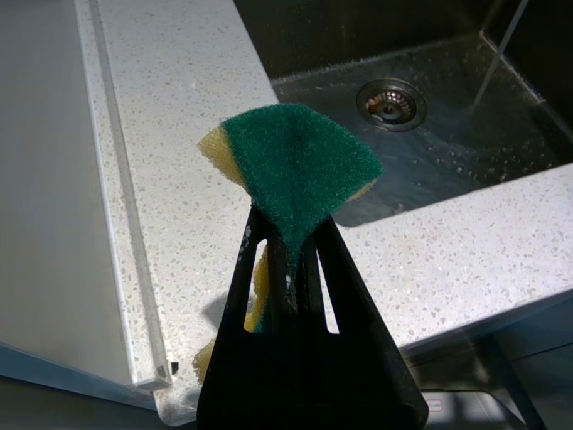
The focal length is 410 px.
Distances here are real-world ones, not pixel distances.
Between the point at x=457, y=40 and the point at x=411, y=161, the distance is 289 mm.
The distance between the lens and the point at x=508, y=400 is 1031 mm.
The distance of the point at x=543, y=176 from the point at x=165, y=46 is about 356 mm.
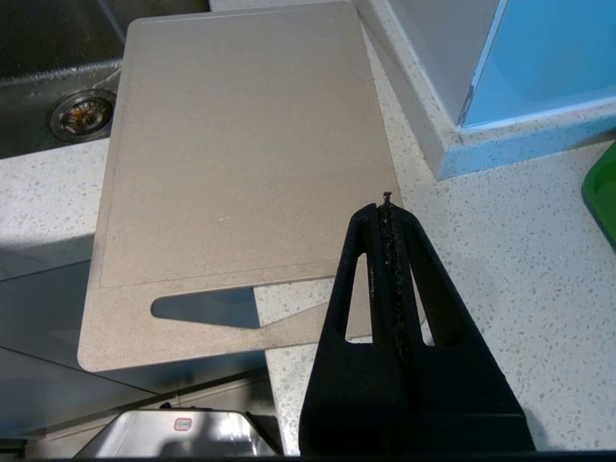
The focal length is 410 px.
Between the point at x=224, y=403 and the board seen at x=240, y=147, the distance is 901 mm.
The distance between the lens and the board seen at x=240, y=147 is 370 mm.
The distance of the point at x=537, y=291 from the point at x=38, y=124 is about 766 mm.
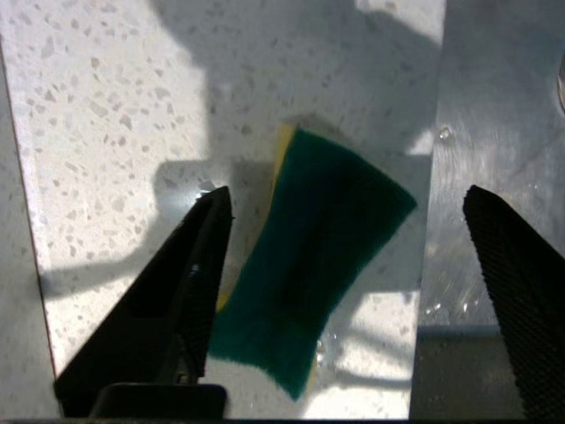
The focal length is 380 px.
Between the point at x=233, y=200 and the point at x=55, y=335, the distance is 97 mm.
The distance between the lens and the sponge seen at x=310, y=259 is 122 mm.
The distance of the point at x=511, y=191 from the sponge seen at x=310, y=259 is about 321 mm.
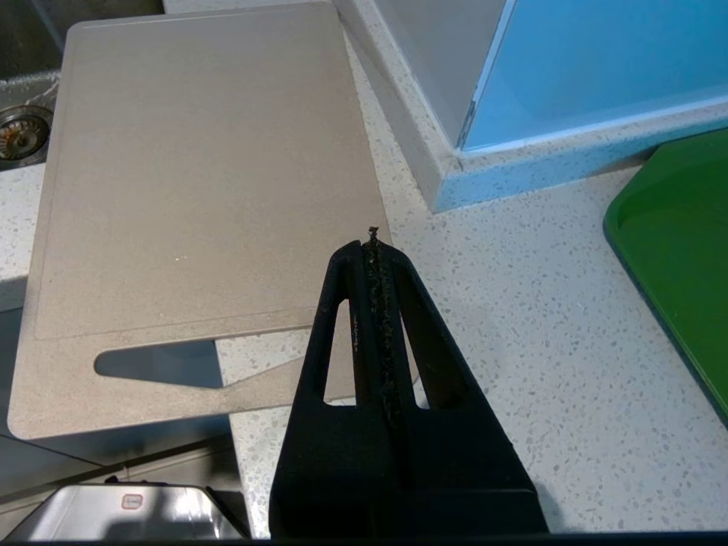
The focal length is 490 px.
Between the dark green tray seen at x=721, y=280 and the point at x=562, y=481, the distance is 181 mm.
The distance between the lens and the cream cutting board seen at x=199, y=160 is 361 mm.
The distance of the point at x=708, y=34 from the cream cutting board seen at x=199, y=160 is about 335 mm.
